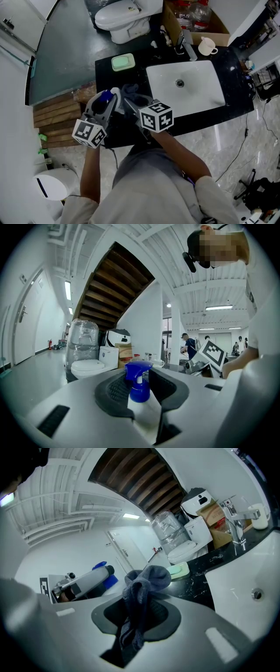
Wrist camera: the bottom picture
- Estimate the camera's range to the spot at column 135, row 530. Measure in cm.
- The spot at column 135, row 530 sits about 344.1 centimetres away.
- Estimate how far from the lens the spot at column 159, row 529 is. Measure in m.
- 1.169 metres or so.
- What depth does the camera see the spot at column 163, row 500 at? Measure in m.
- It's about 1.436 metres away.
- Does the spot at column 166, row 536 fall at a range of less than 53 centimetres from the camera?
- No
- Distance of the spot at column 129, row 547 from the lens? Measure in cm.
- The spot at column 129, row 547 sits about 264.7 centimetres away.
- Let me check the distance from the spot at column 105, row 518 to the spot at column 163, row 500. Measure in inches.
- Straight line: 80.7 inches.
